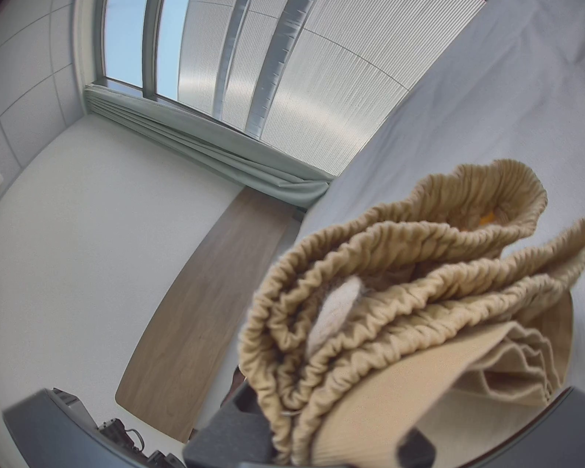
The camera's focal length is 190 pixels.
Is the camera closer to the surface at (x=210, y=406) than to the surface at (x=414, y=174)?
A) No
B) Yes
A
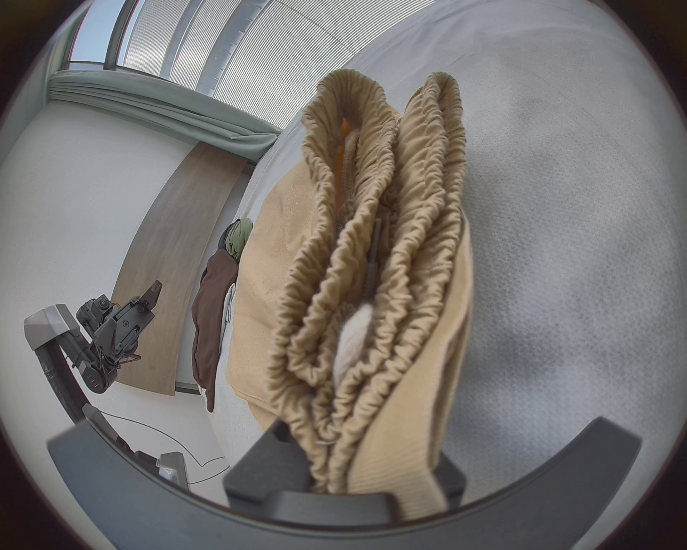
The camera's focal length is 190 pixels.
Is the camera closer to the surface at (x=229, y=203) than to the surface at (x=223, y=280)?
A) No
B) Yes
A
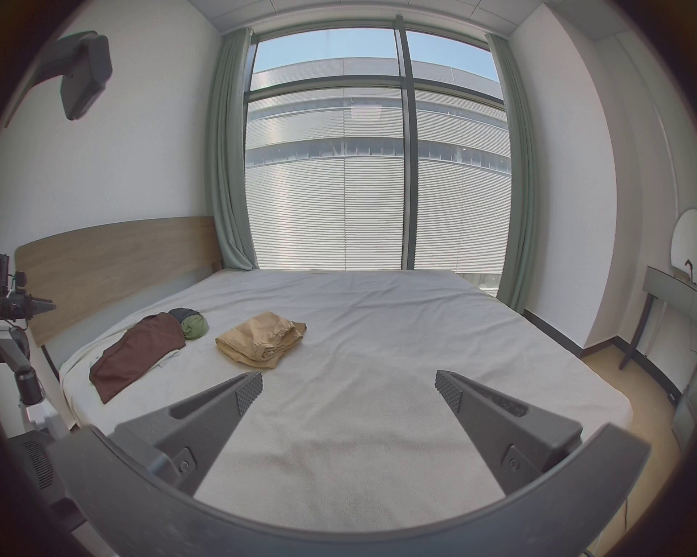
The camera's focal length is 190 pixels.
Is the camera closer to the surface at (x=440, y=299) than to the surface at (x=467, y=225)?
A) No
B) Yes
B
